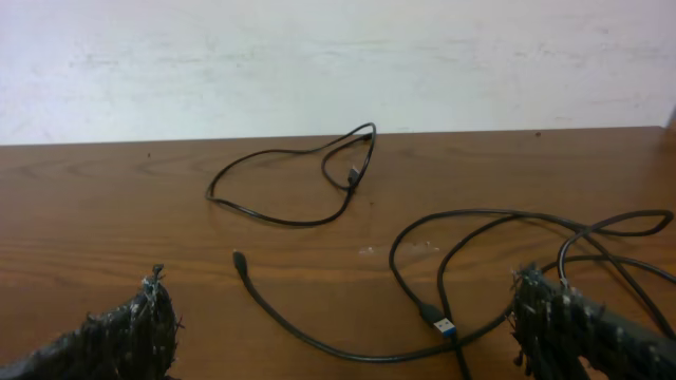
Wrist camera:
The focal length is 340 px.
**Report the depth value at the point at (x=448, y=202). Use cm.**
Maybe 42.4 centimeters.

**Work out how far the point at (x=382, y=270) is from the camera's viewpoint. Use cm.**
Roughly 33.2 centimeters.

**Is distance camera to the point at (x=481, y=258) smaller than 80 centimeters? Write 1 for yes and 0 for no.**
1

